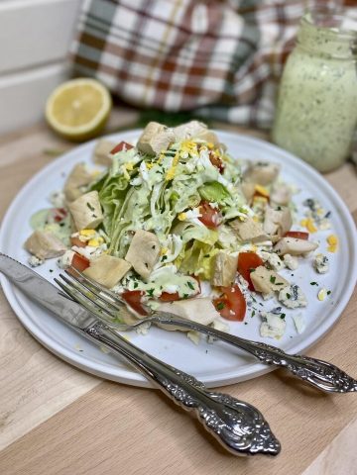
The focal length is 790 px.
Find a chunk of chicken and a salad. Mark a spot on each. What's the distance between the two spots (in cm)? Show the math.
Chunk of chicken: at (192, 310), depth ≈ 51.9 cm
Salad: at (184, 228), depth ≈ 56.1 cm
Offset in the image plane ≈ 5.5 cm
Depth offset = 56.1 - 51.9 = 4.2 cm
Distance = sqrt(offset in the image plane^2 + depth offset^2) = sqrt(5.5^2 + 4.2^2) = 6.9 cm
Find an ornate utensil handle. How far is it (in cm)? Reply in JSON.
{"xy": [195, 397], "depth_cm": 46.7}
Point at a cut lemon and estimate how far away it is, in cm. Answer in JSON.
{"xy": [78, 109], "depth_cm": 74.4}
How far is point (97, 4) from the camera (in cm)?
72.4
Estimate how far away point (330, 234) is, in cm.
60.5
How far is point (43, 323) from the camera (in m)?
0.525
